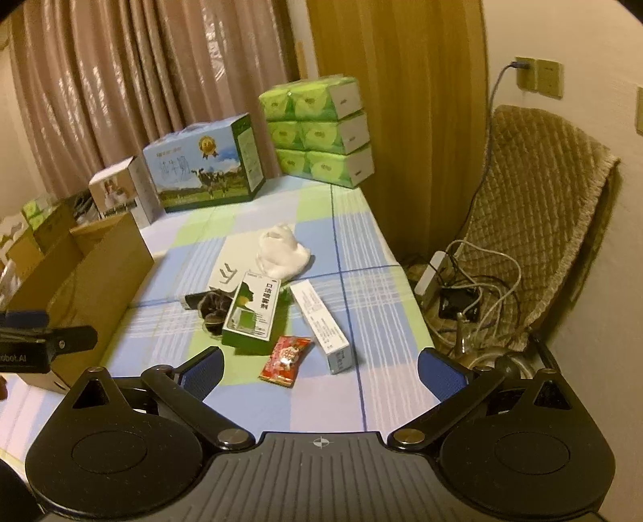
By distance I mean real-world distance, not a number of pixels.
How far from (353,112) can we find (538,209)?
0.478 metres

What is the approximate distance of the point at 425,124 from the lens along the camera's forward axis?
0.743 metres

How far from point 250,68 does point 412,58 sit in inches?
39.91

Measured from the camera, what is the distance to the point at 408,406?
10.90 inches

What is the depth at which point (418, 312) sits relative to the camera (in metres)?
0.374

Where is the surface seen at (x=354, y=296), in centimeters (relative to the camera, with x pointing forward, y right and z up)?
(41.7, 4.7, -2.6)

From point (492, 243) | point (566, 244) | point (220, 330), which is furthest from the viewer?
point (492, 243)

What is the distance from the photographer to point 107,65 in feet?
3.369

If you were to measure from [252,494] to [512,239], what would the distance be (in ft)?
2.692

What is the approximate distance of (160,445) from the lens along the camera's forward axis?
4.9cm

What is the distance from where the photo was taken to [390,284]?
42.3cm

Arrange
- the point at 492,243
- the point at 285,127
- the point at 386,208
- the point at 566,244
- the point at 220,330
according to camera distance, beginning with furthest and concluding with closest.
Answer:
the point at 386,208 > the point at 492,243 > the point at 285,127 > the point at 566,244 > the point at 220,330

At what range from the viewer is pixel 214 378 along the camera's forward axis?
11.1 centimetres

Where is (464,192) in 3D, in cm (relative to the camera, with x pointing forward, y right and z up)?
(89.9, 48.5, 28.7)

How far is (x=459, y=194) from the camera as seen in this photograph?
2.957ft

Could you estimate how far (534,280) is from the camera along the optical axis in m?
0.584

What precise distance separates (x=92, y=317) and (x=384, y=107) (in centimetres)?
81.7

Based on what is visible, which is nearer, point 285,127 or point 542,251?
point 542,251

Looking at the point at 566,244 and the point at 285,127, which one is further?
the point at 285,127

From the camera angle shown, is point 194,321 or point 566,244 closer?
point 194,321

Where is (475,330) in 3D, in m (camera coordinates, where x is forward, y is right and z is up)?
(0.640, 0.367, -0.125)

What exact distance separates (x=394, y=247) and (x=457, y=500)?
0.988 m

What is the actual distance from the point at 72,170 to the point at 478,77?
222.9 cm
